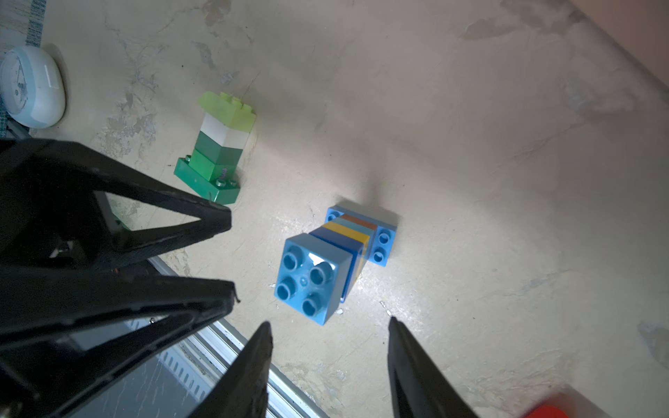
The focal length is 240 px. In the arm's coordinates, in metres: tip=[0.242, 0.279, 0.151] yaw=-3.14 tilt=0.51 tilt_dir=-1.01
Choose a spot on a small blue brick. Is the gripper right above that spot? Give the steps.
Small blue brick: pixel (384, 238)
Where the gripper would land: (370, 263)
Offset right in the picture ≈ 0.011 m
Offset up in the picture ≈ 0.021 m
Picture right, in the arm's axes = (cos(yaw), sin(yaw)) = (cos(-3.14), sin(-3.14)) = (-1.000, -0.002)
Picture up, in the arm's axes = (-sin(yaw), cos(yaw)) = (0.002, -1.000)
Move = offset right × picture right + offset up × picture up = 0.011 × (-1.000, -0.002) + 0.021 × (0.002, -1.000) = (-0.011, -0.021) m
Goal = tip + move = (0.242, 0.279) + (-0.011, -0.021) = (0.231, 0.258) m
Distance to move = √((-0.011)² + (-0.021)²) = 0.024 m
Lined up (within 0.02 m)? 0.024 ≥ 0.02, so no
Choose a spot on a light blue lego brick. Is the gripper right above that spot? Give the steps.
Light blue lego brick: pixel (317, 264)
Where the gripper would land: (370, 263)
Offset right in the picture ≈ -0.013 m
Offset up in the picture ≈ 0.024 m
Picture right, in the arm's axes = (cos(yaw), sin(yaw)) = (cos(-3.14), sin(-3.14)) = (-1.000, -0.002)
Picture up, in the arm's axes = (-sin(yaw), cos(yaw)) = (0.002, -1.000)
Move = offset right × picture right + offset up × picture up = -0.013 × (-1.000, -0.002) + 0.024 × (0.002, -1.000) = (0.013, -0.024) m
Goal = tip + move = (0.242, 0.279) + (0.013, -0.024) = (0.255, 0.255) m
Distance to move = √(0.013² + (-0.024)²) = 0.027 m
Lined up (within 0.02 m)? 0.027 ≥ 0.02, so no
